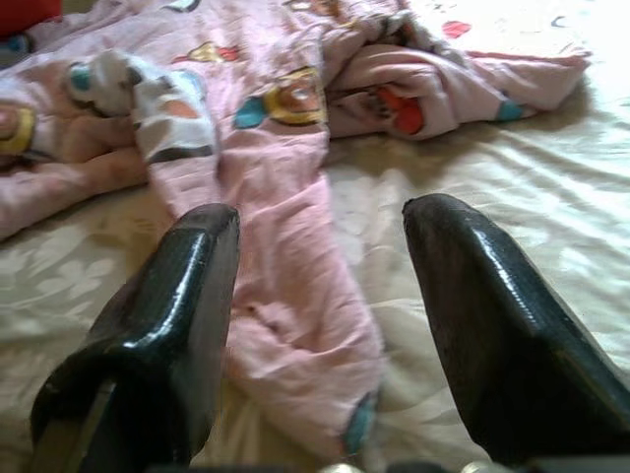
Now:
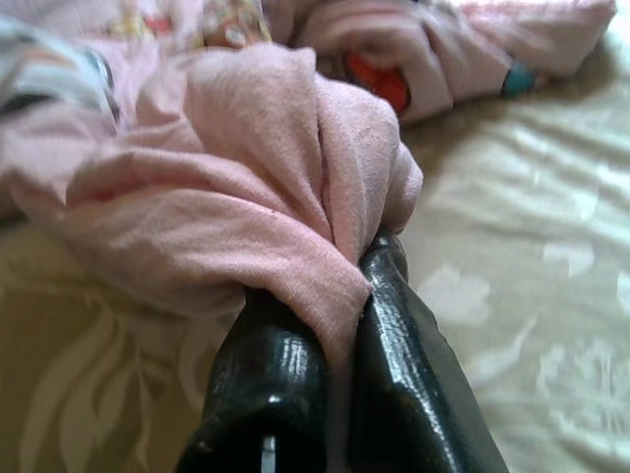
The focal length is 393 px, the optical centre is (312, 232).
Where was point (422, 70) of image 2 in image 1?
[434, 100]
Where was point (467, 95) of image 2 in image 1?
[468, 120]
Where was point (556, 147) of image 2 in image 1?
[534, 161]
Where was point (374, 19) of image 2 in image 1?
[400, 63]
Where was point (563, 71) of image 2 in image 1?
[547, 106]
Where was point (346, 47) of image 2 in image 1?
[379, 82]
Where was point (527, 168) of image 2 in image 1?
[509, 175]
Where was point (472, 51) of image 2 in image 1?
[472, 88]
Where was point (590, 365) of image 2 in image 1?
hidden
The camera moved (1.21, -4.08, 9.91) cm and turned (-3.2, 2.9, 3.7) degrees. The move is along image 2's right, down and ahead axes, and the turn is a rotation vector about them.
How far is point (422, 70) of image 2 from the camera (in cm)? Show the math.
Match in image 1: (434, 100)
Lens distortion: small
Without the rotation = (434, 100) rotated by (3.2, -2.9, -3.7) degrees = (405, 70)
Shift in x = 405 − 422 = -17 px
Pixels from centre = 405 − 312 = 93 px
Depth = (focal length × move right − pixels from centre × move ahead) / shift = (393 × 1.21 − 93 × 9.91) / (-17) = (475.53 − 921.63) / (-17) = -446.1 / (-17) = 26.2 cm
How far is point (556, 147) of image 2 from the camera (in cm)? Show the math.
Match in image 1: (534, 161)
Lens distortion: small
Without the rotation = (534, 161) rotated by (3.2, -2.9, -3.7) degrees = (505, 127)
Shift in x = 505 − 556 = -51 px
Pixels from centre = 505 − 312 = 193 px
Depth = (focal length × move right − pixels from centre × move ahead) / shift = (393 × 1.21 − 193 × 9.91) / (-51) = (475.53 − 1912.63) / (-51) = -1437.1 / (-51) = 28.2 cm
